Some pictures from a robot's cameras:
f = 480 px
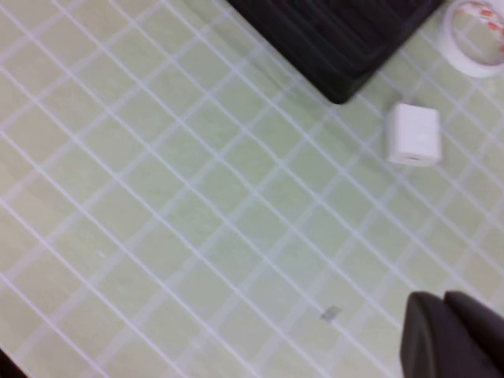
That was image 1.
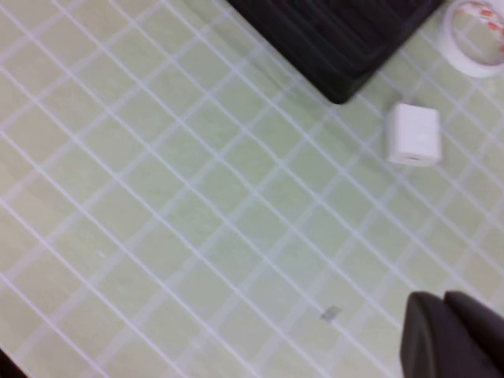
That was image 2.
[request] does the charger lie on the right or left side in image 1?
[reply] right
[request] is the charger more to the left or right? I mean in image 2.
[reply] right
